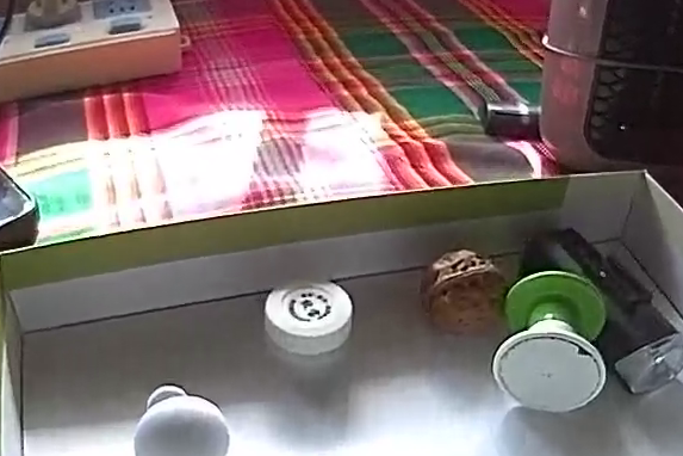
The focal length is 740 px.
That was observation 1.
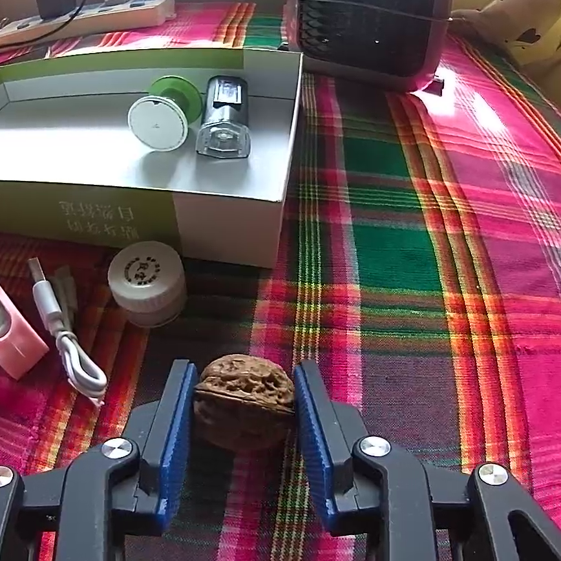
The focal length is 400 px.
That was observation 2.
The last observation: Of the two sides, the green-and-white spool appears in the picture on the left.
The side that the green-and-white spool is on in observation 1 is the right.
